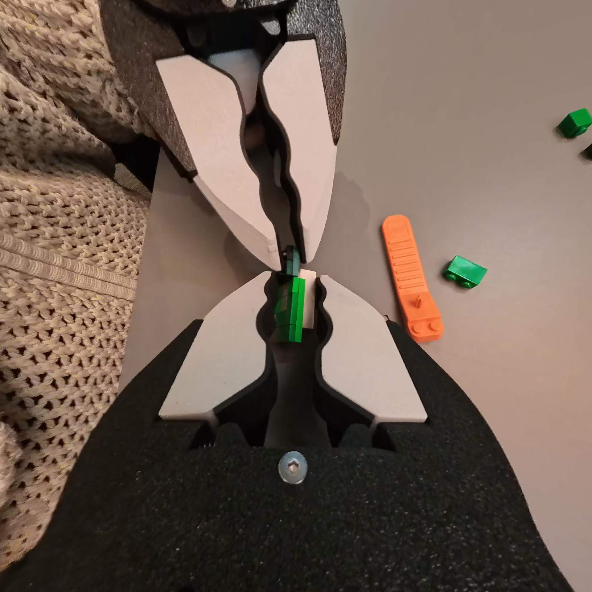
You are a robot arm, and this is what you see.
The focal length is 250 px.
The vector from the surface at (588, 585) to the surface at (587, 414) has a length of 6.5 cm.
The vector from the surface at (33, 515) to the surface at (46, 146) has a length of 22.8 cm.
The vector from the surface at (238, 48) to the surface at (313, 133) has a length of 5.0 cm.
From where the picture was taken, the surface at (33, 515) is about 14.7 cm away.
